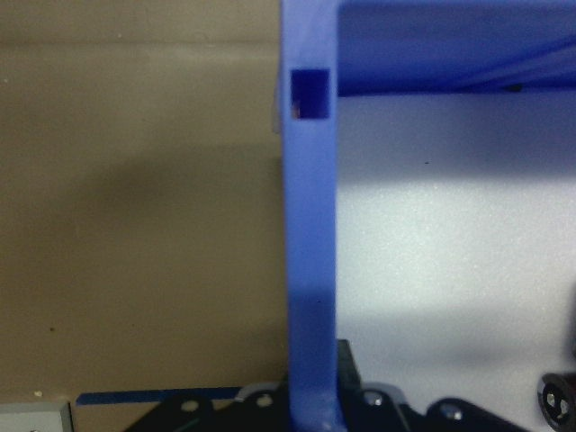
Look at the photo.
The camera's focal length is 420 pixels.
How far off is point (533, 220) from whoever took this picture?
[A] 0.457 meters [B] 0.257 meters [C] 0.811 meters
[B]

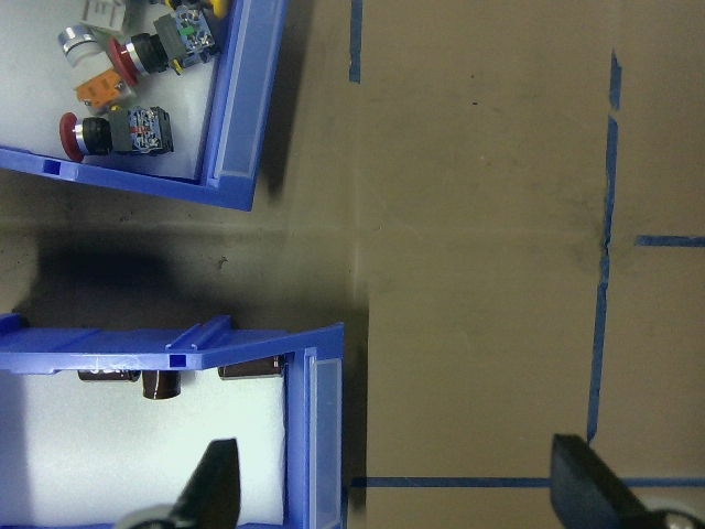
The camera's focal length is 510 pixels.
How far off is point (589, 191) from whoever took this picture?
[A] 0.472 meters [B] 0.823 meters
[A]

